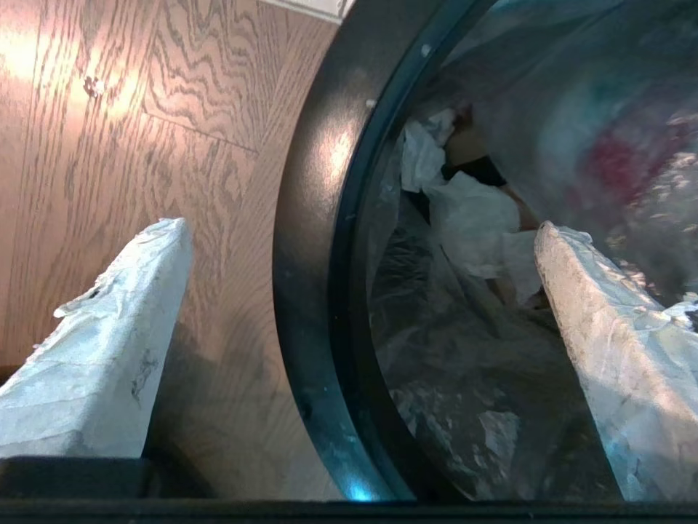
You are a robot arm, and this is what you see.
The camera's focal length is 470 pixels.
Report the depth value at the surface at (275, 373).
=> Looks like 50.5 centimetres.
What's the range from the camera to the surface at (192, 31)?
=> Looks like 44.0 centimetres.
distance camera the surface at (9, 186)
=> The camera is 51.6 centimetres from the surface at (9, 186).
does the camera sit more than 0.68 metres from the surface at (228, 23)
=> no
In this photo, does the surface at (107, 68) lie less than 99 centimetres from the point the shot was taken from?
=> yes
